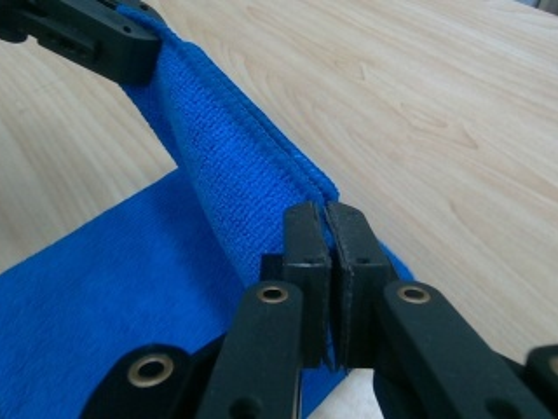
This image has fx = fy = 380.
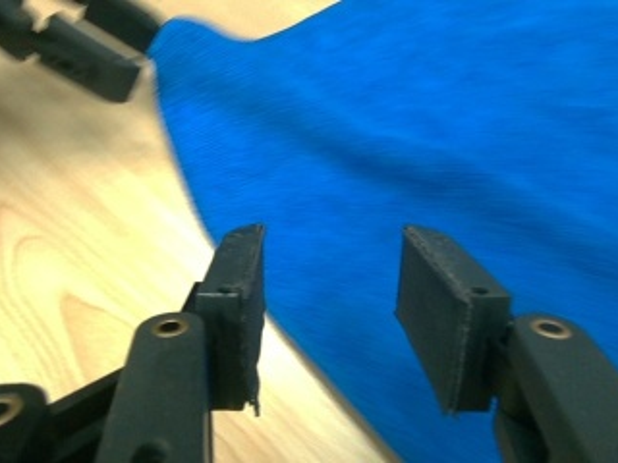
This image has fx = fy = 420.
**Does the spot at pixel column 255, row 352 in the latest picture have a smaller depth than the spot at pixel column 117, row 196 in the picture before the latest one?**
Yes

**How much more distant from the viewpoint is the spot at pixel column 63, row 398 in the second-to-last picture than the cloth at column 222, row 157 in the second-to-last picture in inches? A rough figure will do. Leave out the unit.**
2

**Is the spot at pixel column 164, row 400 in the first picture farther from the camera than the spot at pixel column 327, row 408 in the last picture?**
No

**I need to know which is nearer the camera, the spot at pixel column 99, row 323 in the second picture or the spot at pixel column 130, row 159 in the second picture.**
spot at pixel column 99, row 323 in the second picture

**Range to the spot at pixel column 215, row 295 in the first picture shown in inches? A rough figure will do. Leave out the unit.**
7

